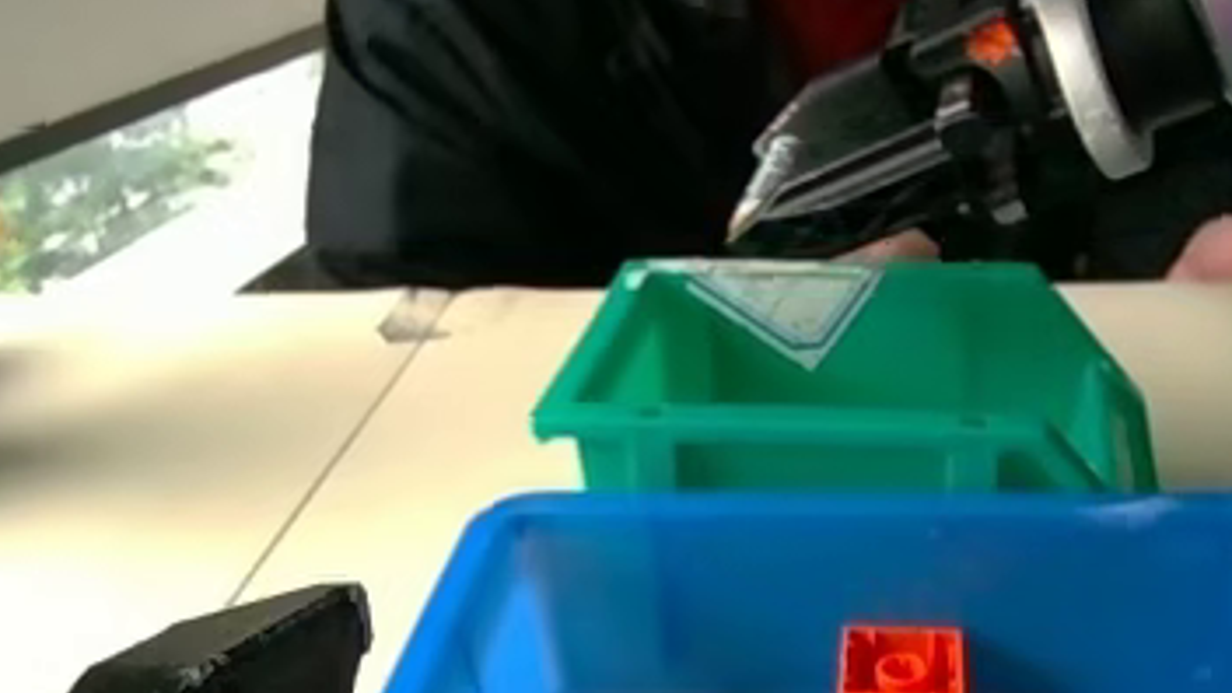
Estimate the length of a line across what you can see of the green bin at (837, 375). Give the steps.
Physical size ≈ 17.1 cm
Edge pixels: (558, 374), (1129, 378)
Size in the image = sqrt((1129 - 558)^2 + (378 - 374)^2) = 571 px
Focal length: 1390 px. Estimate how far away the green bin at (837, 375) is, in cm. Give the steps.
Depth = focal length * physical size / size in the image = 1390 * 17.1 / 571 = 41.6 cm
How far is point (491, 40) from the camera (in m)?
0.72
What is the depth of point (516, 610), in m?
0.33
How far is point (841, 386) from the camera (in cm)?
44.6
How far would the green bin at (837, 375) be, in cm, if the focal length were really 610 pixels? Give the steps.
Depth = focal length * physical size / size in the image = 610 * 17.1 / 571 = 18.3 cm
